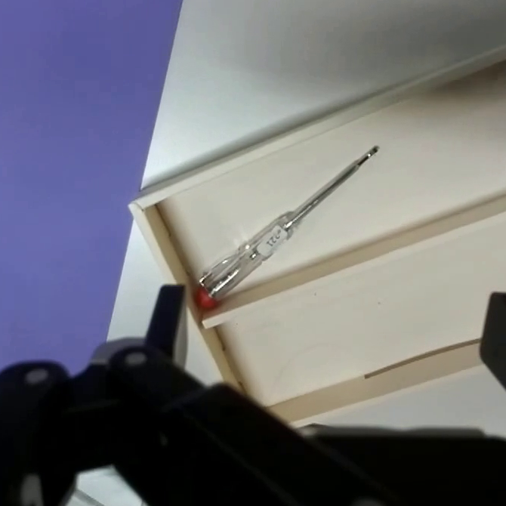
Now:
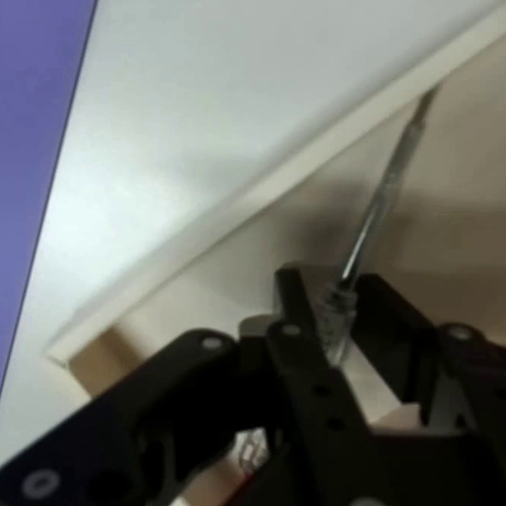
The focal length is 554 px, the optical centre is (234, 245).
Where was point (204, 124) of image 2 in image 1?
[206, 149]
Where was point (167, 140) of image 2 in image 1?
[188, 158]
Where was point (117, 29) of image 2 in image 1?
[161, 106]
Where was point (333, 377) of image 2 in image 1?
on the gripper
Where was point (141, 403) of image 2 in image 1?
on the gripper
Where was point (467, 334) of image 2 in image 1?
on the gripper
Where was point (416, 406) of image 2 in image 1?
on the gripper
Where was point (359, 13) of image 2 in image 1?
[277, 93]
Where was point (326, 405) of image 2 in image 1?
on the gripper
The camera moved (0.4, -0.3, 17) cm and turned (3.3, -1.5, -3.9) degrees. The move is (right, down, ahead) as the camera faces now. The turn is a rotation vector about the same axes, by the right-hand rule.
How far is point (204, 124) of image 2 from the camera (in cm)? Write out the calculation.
Match in image 1: (206, 149)
Lens distortion: small
Without the rotation = (206, 149) rotated by (-3.3, 1.5, 3.9) degrees = (226, 180)
Shift in y = 180 − 124 = 56 px
Pixels from centre = 180 − 245 = -65 px
Depth = (focal length × move down − pixels from centre × move ahead) ÷ shift = (554 × (-0.3) − (-65) × 17) ÷ 56 = (-166.2 − (-1105)) ÷ 56 = 938.8 ÷ 56 = 16.8 cm
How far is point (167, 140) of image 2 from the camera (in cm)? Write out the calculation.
Match in image 1: (188, 158)
Lens distortion: small
Without the rotation = (188, 158) rotated by (-3.3, 1.5, 3.9) degrees = (208, 188)
Shift in y = 188 − 140 = 48 px
Pixels from centre = 188 − 245 = -57 px
Depth = (focal length × move down − pixels from centre × move ahead) ÷ shift = (554 × (-0.3) − (-57) × 17) ÷ 48 = (-166.2 − (-969)) ÷ 48 = 802.8 ÷ 48 = 16.7 cm
